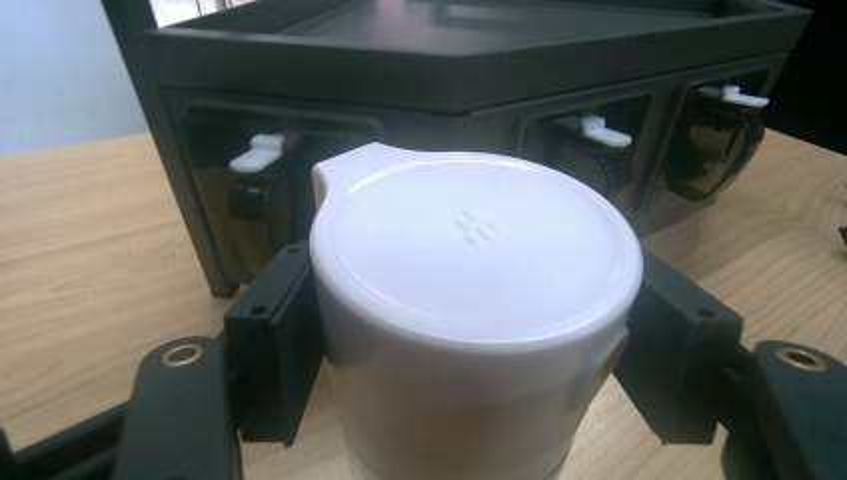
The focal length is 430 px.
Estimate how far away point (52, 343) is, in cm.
20.4
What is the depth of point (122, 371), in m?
0.195
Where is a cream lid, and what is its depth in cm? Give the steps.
Location: (474, 251)
Edge pixels: (313, 234), (639, 262)
Size in pixels = √((639 - 313)² + (262 - 234)²) = 327 px
Actual size ≈ 5.9 cm
Distance from the camera = focal length · actual size / size in pixels = 430 · 5.9 / 327 = 7.8 cm
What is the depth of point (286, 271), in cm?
8.3
